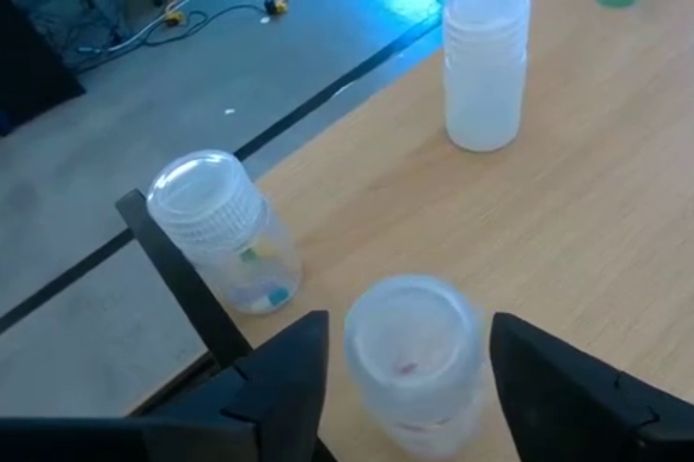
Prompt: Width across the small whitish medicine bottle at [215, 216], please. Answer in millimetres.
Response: 32 mm

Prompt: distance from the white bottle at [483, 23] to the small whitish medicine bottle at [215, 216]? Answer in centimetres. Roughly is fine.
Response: 12 cm

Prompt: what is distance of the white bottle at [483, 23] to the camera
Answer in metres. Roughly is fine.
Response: 0.16 m

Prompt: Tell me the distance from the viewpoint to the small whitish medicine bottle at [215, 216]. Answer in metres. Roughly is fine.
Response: 0.14 m

